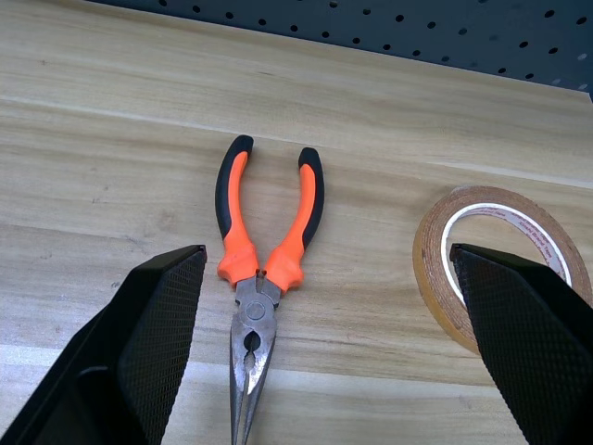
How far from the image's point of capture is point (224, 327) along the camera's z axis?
187 millimetres

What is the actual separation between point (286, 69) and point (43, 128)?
0.167m

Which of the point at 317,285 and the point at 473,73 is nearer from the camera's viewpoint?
the point at 317,285

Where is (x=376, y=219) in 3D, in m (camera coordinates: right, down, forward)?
(0.052, -0.002, 0.229)

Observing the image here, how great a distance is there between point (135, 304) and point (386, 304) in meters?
0.165

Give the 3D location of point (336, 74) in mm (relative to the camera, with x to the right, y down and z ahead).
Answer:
(34, -114, 281)

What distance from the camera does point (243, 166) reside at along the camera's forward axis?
21.5 cm

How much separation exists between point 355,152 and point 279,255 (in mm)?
100

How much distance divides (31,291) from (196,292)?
13.0cm

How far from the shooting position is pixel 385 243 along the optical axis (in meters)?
0.223

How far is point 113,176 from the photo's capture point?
210 millimetres

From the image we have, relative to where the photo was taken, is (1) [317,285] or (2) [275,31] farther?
(2) [275,31]

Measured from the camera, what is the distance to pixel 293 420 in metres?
0.174

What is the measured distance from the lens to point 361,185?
238 millimetres

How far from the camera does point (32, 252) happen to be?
0.184 metres

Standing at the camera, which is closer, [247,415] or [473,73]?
[247,415]

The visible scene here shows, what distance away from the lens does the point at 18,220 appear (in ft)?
0.622

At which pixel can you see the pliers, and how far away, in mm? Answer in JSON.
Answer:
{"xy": [262, 286], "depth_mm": 186}
